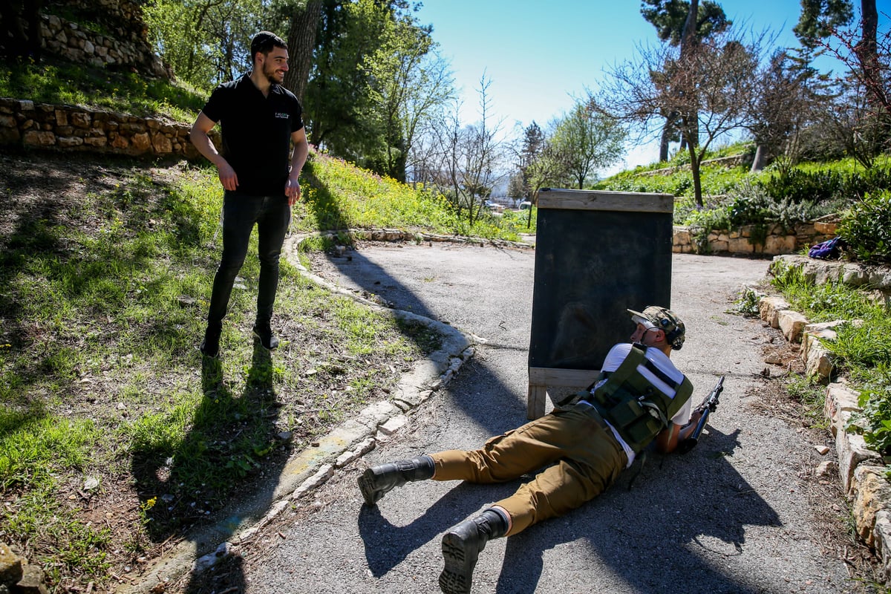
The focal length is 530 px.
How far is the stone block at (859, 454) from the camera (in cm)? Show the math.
Opposite edges: (845, 431), (845, 492)
True span ≈ 31.9 cm
Span in pixels = 492 − 431 = 61 px
Depth = focal length × true span ÷ span in pixels = 530 × 31.9 ÷ 61 = 277.2 cm
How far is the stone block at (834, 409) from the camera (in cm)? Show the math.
Opposite edges: (836, 382), (835, 435)
True span ≈ 32.4 cm
Span in pixels = √((836 − 835)² + (435 − 382)²) = 53 px
Depth = focal length × true span ÷ span in pixels = 530 × 32.4 ÷ 53 = 324.0 cm
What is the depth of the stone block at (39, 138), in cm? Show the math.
Opposite edges: (22, 137), (55, 139)
True span ≈ 37.6 cm
Span in pixels = √((55 − 22)² + (139 − 137)²) = 33 px
Depth = focal length × true span ÷ span in pixels = 530 × 37.6 ÷ 33 = 603.9 cm
